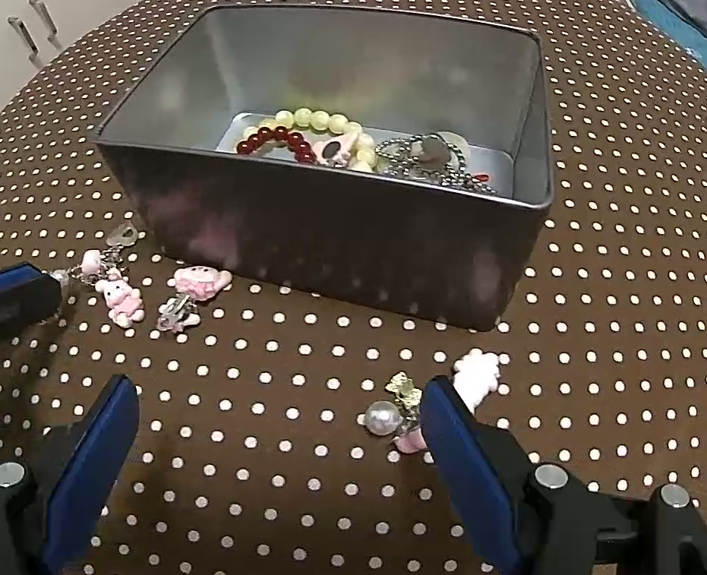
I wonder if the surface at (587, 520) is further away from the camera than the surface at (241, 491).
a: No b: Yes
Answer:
a
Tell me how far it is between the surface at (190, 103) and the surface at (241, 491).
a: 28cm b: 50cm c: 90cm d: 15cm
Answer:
d
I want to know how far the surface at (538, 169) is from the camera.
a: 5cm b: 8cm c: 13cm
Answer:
c
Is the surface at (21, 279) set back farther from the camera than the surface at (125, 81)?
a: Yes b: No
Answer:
b
